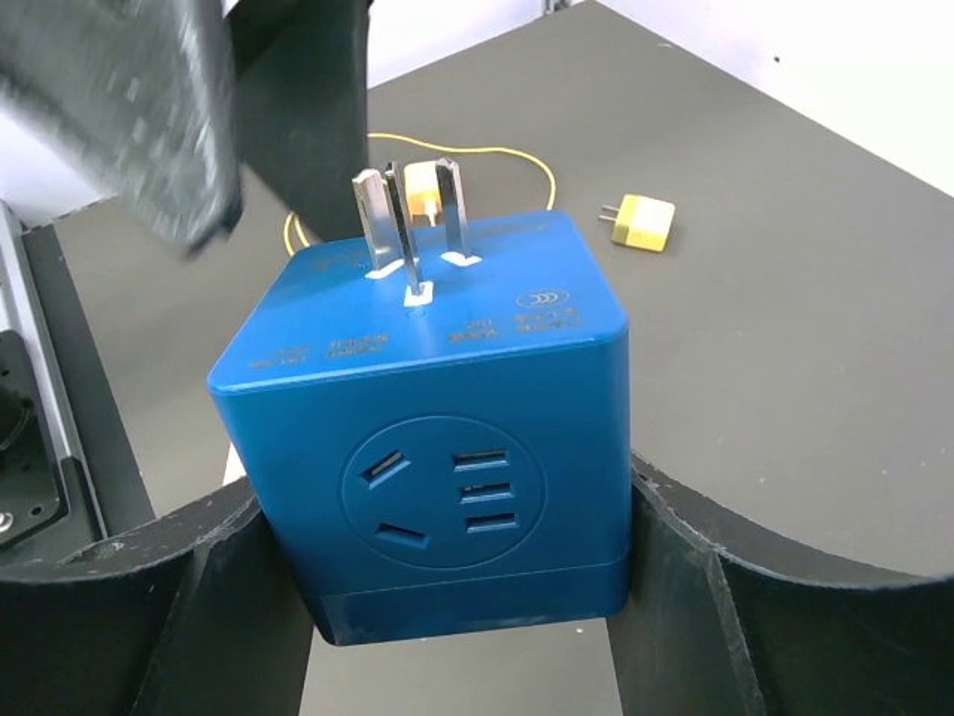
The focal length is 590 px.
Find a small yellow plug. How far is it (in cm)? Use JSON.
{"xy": [422, 190], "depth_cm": 53.3}
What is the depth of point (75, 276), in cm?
54.0
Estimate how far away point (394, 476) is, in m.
0.09
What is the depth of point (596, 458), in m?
0.09
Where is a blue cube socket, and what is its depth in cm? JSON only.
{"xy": [436, 448], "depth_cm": 8.3}
